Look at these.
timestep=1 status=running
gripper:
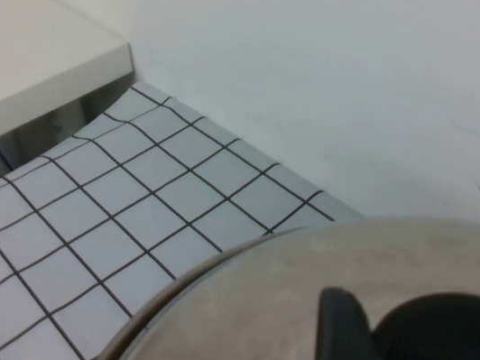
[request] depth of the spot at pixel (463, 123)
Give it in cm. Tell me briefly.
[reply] 33.8 centimetres or so.
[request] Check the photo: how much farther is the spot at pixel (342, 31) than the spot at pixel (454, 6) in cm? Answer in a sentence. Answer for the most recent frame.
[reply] My estimate is 6.3 centimetres.
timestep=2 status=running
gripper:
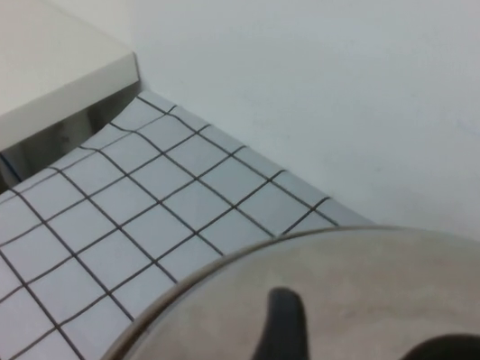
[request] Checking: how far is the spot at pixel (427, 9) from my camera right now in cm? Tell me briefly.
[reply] 32.0 centimetres from the camera.
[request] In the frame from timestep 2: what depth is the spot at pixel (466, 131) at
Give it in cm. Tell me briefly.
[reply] About 34.1 centimetres.
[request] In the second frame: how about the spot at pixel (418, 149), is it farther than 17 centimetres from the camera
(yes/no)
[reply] yes
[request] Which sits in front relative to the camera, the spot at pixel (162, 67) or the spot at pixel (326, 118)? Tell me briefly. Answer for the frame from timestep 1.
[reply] The spot at pixel (326, 118).
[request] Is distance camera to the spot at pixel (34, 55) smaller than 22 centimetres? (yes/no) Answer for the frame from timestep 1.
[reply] no
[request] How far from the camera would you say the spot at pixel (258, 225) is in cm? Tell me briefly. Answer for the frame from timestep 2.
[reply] About 44.2 centimetres from the camera.
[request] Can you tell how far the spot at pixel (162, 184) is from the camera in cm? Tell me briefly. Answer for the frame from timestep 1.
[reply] 47.1 centimetres.
